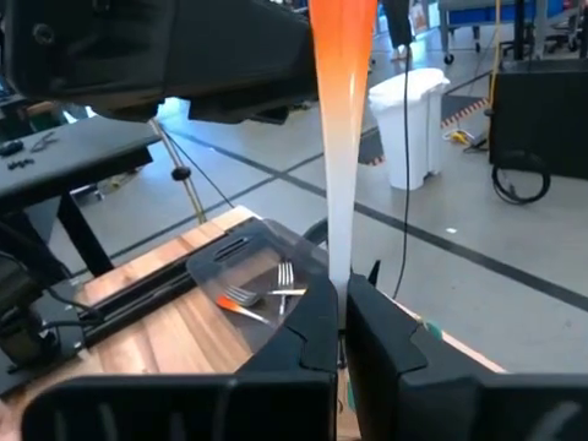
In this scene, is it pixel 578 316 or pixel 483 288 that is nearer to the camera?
pixel 578 316

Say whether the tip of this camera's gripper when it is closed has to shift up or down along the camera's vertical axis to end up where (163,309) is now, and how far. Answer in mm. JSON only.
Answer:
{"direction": "down", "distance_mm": 114}

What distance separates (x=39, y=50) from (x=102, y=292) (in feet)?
2.075

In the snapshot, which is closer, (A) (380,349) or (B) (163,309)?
(A) (380,349)

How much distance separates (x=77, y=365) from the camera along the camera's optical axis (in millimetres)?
535

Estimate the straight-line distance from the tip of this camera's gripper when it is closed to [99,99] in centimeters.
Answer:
9.3

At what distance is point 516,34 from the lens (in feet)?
10.533

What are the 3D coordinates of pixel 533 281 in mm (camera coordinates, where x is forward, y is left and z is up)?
(1517, -942, -238)

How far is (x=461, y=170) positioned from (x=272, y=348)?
255.9 centimetres

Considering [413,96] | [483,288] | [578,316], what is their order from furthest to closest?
[413,96], [483,288], [578,316]

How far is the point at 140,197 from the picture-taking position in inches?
129.26

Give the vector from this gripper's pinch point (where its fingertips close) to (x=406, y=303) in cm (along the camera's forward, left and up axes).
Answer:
(148.7, -44.3, -31.7)

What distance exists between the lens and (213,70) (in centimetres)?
11.2

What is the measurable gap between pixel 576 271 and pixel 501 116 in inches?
37.75

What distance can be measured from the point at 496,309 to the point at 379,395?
5.224 feet

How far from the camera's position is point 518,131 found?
207.0 centimetres

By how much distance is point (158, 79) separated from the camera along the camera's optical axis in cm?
11.4

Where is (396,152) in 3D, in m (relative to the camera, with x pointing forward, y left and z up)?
(2.281, -0.595, 0.393)

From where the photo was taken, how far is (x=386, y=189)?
2.433 meters

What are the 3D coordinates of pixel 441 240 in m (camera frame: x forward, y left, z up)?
(1.879, -0.710, -0.097)

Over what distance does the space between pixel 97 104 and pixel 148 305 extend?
520mm

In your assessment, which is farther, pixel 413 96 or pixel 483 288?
pixel 413 96

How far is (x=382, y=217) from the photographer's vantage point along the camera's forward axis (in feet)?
7.160

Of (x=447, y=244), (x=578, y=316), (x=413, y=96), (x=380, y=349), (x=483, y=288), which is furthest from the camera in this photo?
(x=413, y=96)

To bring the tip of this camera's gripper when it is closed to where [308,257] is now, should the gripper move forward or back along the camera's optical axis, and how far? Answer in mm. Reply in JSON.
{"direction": "forward", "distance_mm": 441}

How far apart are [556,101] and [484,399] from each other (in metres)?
2.333

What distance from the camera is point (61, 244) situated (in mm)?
2307
